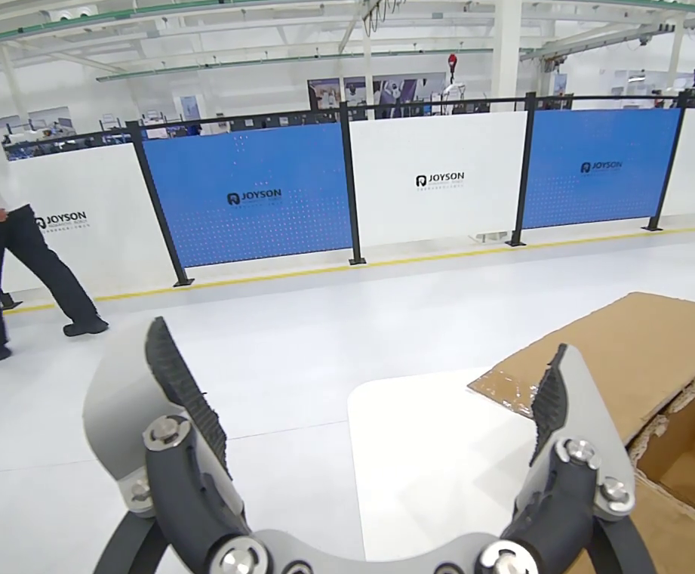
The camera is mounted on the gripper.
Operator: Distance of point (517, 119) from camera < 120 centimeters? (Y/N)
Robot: N
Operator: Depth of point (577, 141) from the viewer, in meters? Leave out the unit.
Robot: 2.853
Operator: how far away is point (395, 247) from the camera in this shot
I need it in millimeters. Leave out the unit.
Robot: 3190
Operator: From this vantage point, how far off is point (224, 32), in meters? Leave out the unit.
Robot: 6.631
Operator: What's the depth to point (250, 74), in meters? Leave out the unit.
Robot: 6.952
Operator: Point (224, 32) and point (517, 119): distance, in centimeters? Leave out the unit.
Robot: 602.7
